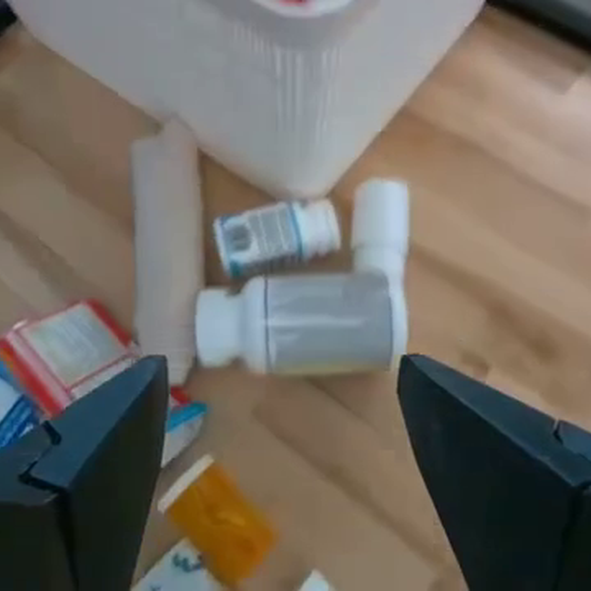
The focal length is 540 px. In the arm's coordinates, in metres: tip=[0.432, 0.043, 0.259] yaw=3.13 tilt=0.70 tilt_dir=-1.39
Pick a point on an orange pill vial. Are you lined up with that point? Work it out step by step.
Orange pill vial: pixel (225, 526)
Going straight down, the gripper lands at: (322, 450)
Error right in the image ≈ -0.060 m
Error up in the image ≈ -0.046 m
Image right, in the arm's axes = (cos(yaw), sin(yaw)) = (cos(3.13), sin(3.13)) = (-1.000, 0.012)
Image up, in the arm's axes = (-sin(yaw), cos(yaw)) = (-0.012, -1.000)
Move = error right * image right + error up * image up = -0.060 * (-1.000, 0.012) + (-0.046) * (-0.012, -1.000) = (0.061, 0.045) m
Target = tip + move = (0.432, 0.043) + (0.061, 0.045) = (0.493, 0.088) m
Length of the move = sqrt(0.061^2 + 0.045^2) = 0.076 m
Lined up (within 0.02 m)? 0.076 >= 0.02, so no
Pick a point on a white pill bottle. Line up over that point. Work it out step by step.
White pill bottle: pixel (309, 325)
Going straight down, the gripper lands at: (322, 450)
Error right in the image ≈ -0.005 m
Error up in the image ≈ 0.070 m
Image right, in the arm's axes = (cos(yaw), sin(yaw)) = (cos(3.13), sin(3.13)) = (-1.000, 0.012)
Image up, in the arm's axes = (-sin(yaw), cos(yaw)) = (-0.012, -1.000)
Move = error right * image right + error up * image up = -0.005 * (-1.000, 0.012) + 0.070 * (-0.012, -1.000) = (0.004, -0.070) m
Target = tip + move = (0.432, 0.043) + (0.004, -0.070) = (0.436, -0.027) m
Length of the move = sqrt(0.004^2 + (-0.070)^2) = 0.070 m
Lined up to begin with (within 0.02 m)? 0.070 >= 0.02, so no
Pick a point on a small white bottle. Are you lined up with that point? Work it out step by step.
Small white bottle: pixel (273, 237)
Going straight down, the gripper lands at: (322, 450)
Error right in the image ≈ -0.028 m
Error up in the image ≈ 0.136 m
Image right, in the arm's axes = (cos(yaw), sin(yaw)) = (cos(3.13), sin(3.13)) = (-1.000, 0.012)
Image up, in the arm's axes = (-sin(yaw), cos(yaw)) = (-0.012, -1.000)
Move = error right * image right + error up * image up = -0.028 * (-1.000, 0.012) + 0.136 * (-0.012, -1.000) = (0.026, -0.136) m
Target = tip + move = (0.432, 0.043) + (0.026, -0.136) = (0.458, -0.093) m
Length of the move = sqrt(0.026^2 + (-0.136)^2) = 0.138 m
Lined up (within 0.02 m)? 0.138 >= 0.02, so no
